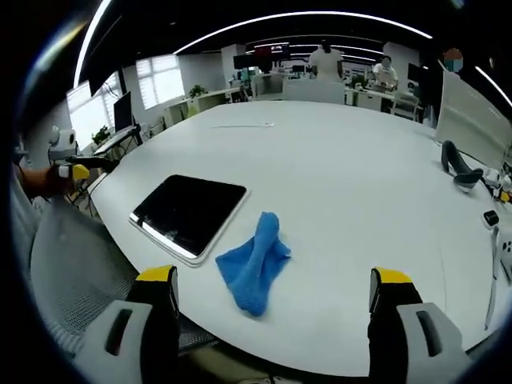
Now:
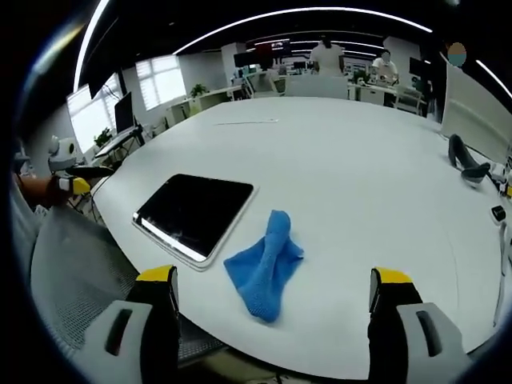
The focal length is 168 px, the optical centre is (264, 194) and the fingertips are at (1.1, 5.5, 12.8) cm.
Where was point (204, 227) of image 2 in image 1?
[198, 227]
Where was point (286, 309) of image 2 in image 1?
[272, 304]
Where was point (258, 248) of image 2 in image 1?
[248, 247]
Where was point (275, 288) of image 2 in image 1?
[263, 284]
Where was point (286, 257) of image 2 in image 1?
[273, 256]
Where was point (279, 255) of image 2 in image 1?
[267, 254]
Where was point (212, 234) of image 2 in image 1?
[205, 234]
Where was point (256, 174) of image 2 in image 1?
[249, 177]
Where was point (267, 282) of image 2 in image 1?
[255, 279]
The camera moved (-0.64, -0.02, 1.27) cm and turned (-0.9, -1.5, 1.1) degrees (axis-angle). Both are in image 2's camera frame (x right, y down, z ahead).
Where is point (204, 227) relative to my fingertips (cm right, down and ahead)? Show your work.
In image 1: (198, 227)
Lens distortion: small
Corrected for the turn = (198, 227) rotated by (0.9, 1.5, -1.1) degrees = (204, 225)
Disparity in y = 225 - 227 = -2 px, too small to triangulate
Estimated depth ≈ 22.8 cm
Right of the camera ≈ -8.7 cm
Down from the camera ≈ 4.8 cm
From the fingertips = (right, down, depth) - fingertips = (-8.7, 4.8, 22.8) - (1.1, 5.5, 12.8) = (-9.8, -0.7, 10.0) cm
Between the fingers? no
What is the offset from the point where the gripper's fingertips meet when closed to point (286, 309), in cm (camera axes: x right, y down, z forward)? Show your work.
In image 1: (272, 304)
Lens distortion: too large to triangulate
Estimated depth ≈ 13.8 cm
Right of the camera ≈ 2.1 cm
Down from the camera ≈ 11.4 cm
From the fingertips = (right, down, depth) - fingertips = (2.1, 11.4, 13.8) - (1.1, 5.5, 12.8) = (1.0, 5.9, 1.0) cm
Between the fingers? no
